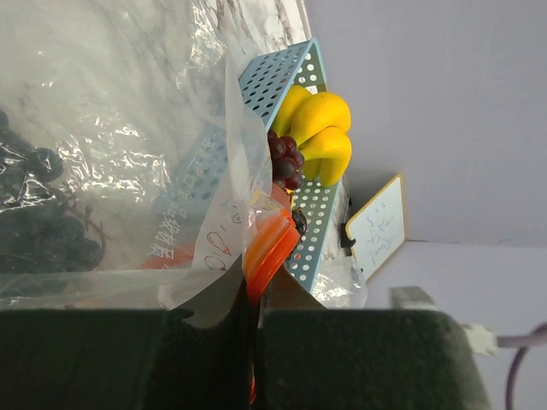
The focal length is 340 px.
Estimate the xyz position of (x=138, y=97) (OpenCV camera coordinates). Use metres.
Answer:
(-0.111, -0.090, 0.267)

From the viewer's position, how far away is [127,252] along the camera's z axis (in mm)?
261

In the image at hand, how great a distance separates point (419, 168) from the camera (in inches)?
32.44

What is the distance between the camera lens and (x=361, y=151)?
838 millimetres

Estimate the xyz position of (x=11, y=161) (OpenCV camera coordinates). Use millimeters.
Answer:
(-150, -27, 187)

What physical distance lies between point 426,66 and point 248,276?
0.671 m

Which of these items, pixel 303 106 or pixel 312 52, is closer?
pixel 303 106

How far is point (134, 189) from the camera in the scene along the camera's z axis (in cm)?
26.6

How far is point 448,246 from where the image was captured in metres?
1.005

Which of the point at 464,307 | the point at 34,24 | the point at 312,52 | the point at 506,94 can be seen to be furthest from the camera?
the point at 464,307

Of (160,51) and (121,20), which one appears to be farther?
(160,51)

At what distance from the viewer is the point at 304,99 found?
0.358m

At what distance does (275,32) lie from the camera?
0.495 metres

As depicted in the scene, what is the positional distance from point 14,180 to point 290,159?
0.668 feet

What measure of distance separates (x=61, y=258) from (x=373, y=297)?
903 millimetres

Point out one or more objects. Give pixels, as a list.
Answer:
- clear zip-top bag [102,128]

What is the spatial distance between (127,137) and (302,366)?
26.7 centimetres

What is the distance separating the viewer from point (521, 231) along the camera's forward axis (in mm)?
878
